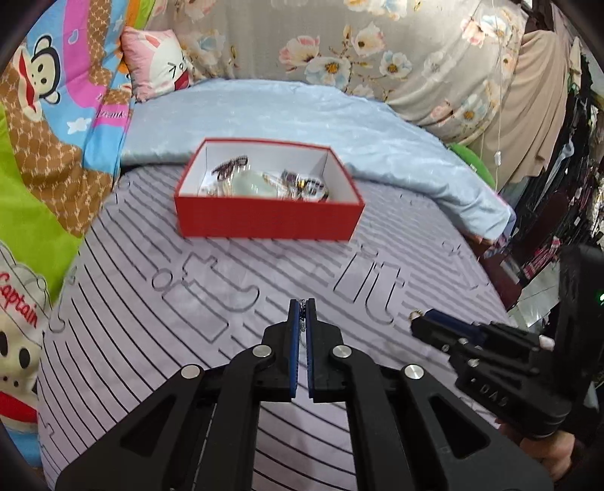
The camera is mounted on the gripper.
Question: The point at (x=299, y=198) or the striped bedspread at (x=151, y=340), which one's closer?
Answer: The striped bedspread at (x=151, y=340).

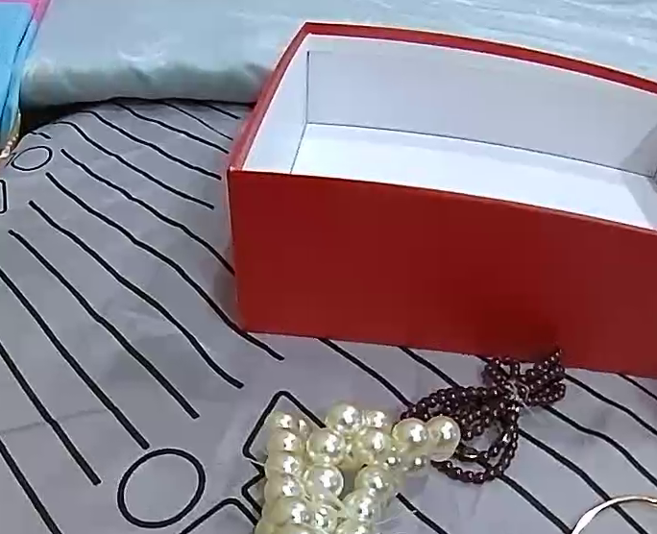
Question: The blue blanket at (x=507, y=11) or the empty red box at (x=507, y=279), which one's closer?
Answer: The empty red box.

